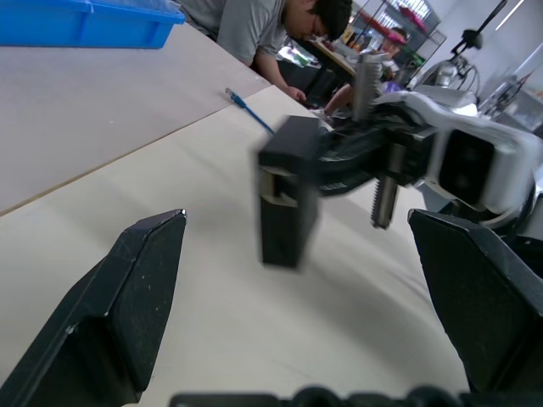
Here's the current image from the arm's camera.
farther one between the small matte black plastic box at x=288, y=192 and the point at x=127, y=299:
The small matte black plastic box at x=288, y=192
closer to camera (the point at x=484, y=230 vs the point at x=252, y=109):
The point at x=484, y=230
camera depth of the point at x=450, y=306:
8.2 cm
